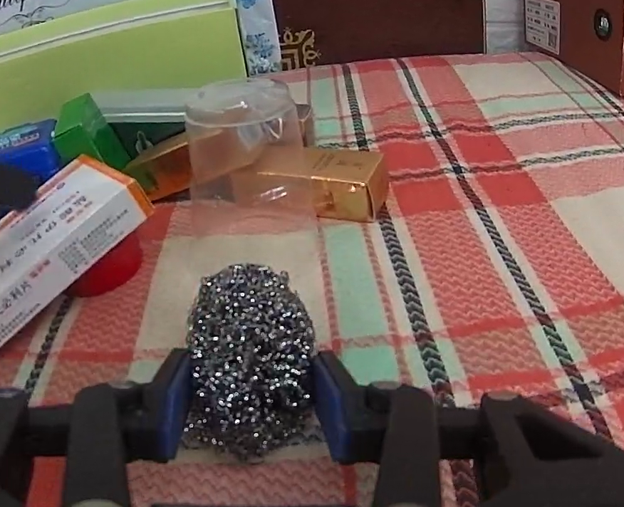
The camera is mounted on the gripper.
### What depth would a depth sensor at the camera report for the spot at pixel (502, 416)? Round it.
Approximately 9 cm.

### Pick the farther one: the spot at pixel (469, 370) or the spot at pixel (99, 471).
The spot at pixel (469, 370).

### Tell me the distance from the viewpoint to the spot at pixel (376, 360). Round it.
Approximately 19 cm.

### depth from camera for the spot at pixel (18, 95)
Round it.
Approximately 32 cm.

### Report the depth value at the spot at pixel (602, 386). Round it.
Approximately 16 cm.

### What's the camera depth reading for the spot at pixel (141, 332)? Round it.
Approximately 21 cm.

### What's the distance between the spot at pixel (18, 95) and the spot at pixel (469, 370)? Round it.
Approximately 33 cm.

